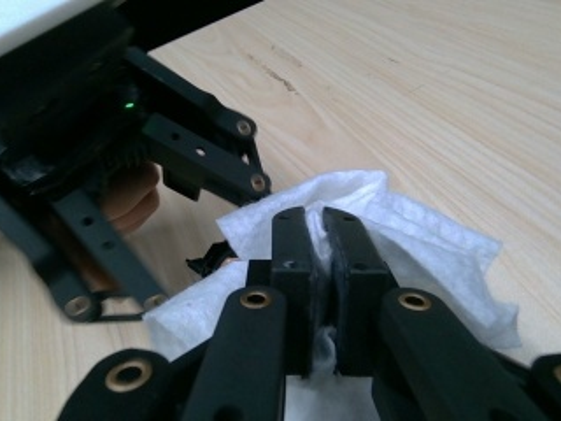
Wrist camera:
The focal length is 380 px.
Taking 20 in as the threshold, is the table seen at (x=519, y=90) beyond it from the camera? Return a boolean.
false

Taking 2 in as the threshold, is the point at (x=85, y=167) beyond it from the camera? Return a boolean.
true

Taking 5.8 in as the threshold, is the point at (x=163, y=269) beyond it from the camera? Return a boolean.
true

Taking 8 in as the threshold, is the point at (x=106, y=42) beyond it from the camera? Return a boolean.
false

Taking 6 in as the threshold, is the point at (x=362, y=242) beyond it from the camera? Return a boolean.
false

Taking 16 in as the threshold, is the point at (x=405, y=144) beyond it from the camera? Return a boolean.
false

